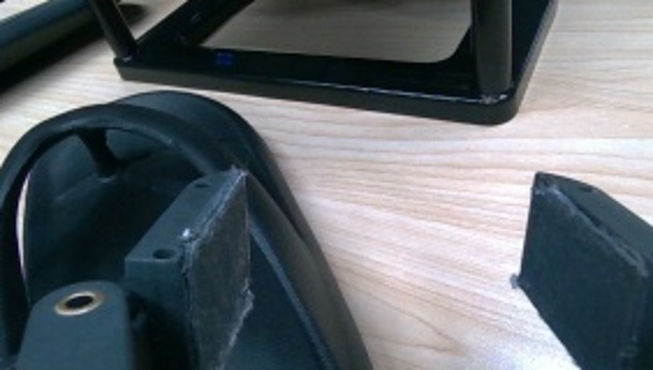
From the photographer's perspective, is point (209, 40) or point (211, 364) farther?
point (209, 40)

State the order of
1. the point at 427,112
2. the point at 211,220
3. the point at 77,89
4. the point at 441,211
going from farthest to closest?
the point at 77,89, the point at 427,112, the point at 441,211, the point at 211,220

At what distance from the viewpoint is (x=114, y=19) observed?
0.33 meters

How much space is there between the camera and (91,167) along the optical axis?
0.817ft

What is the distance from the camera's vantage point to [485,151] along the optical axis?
0.22m

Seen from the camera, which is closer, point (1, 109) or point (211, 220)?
point (211, 220)

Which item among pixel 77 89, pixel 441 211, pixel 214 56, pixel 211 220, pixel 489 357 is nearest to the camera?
pixel 211 220

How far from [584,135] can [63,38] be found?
1.284 feet

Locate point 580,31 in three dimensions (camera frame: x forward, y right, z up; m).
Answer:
(0.271, 0.140, 0.085)

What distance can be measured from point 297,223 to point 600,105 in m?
0.15

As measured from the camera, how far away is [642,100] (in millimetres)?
222

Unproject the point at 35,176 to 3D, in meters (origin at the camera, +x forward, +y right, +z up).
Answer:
(0.253, -0.143, 0.004)

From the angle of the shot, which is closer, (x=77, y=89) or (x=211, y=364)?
(x=211, y=364)

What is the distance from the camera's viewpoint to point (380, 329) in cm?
17.3

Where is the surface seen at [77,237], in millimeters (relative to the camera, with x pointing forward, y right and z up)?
(219, -107, -22)

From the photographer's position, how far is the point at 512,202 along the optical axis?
0.650 feet

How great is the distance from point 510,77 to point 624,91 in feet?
0.18

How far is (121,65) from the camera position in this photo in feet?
1.13

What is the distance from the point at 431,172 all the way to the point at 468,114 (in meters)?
0.04

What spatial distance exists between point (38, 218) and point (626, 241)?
9.37 inches

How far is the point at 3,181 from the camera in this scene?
0.18m

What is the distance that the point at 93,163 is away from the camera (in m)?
0.25

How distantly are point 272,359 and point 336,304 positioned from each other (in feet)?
0.08
